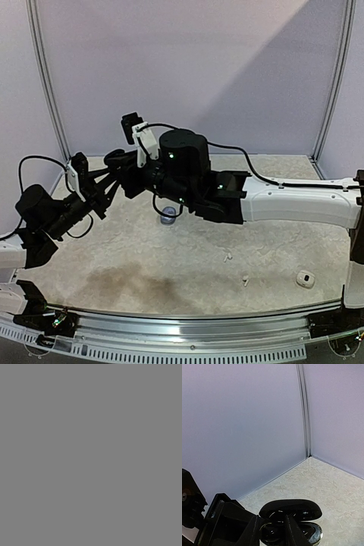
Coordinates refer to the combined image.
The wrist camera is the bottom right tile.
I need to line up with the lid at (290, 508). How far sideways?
1.5 centimetres right, roughly.
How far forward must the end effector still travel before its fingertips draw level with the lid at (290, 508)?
0.8 centimetres ahead.
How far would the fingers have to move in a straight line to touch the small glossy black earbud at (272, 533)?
The small glossy black earbud at (272, 533) is 1.3 centimetres away.
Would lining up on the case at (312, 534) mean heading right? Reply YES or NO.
YES
